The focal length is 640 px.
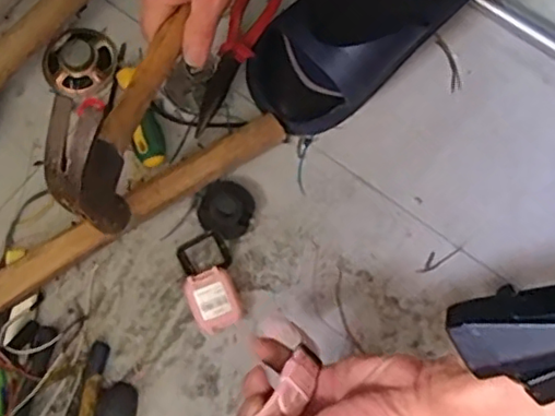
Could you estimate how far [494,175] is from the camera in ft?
2.063

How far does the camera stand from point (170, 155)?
58.7 cm

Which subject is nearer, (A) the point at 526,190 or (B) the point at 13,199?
(B) the point at 13,199

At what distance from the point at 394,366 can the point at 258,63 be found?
30.2cm

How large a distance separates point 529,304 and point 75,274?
0.357 m

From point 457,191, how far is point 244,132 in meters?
0.198

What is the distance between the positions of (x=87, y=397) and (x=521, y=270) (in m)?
0.375

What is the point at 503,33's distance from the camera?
2.167 ft

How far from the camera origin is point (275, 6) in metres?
0.603

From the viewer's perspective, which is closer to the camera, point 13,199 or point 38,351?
point 38,351

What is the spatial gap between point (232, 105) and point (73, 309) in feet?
0.760

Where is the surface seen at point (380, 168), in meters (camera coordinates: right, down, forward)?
(0.091, -0.039, 0.614)

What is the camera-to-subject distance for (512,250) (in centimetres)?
60.9

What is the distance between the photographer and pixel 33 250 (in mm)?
533

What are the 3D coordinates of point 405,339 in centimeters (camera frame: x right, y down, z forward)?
(10.0, 10.3, 57.9)

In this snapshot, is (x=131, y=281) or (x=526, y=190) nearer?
(x=131, y=281)

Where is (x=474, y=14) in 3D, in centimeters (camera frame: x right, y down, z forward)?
(19.2, -19.4, 65.8)

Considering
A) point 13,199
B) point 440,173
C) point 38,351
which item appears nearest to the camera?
point 38,351

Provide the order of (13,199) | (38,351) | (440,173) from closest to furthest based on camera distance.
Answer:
(38,351)
(13,199)
(440,173)

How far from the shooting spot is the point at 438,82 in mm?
644

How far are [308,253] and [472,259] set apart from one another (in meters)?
0.139

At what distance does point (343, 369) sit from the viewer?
437 millimetres

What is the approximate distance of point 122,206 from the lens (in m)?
0.504
